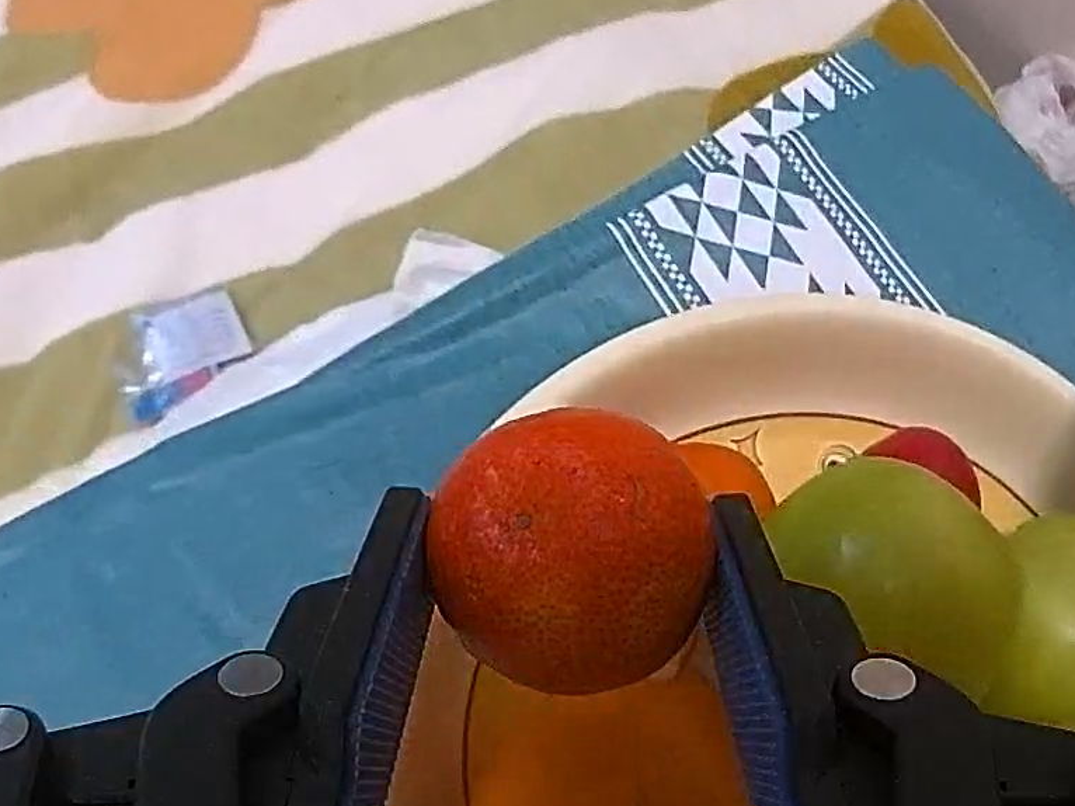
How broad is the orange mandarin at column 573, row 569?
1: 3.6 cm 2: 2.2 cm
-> 1
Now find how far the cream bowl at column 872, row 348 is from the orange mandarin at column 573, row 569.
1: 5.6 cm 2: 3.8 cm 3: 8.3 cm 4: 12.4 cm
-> 4
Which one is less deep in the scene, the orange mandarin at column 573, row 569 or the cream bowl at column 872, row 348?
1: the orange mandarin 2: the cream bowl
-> 1
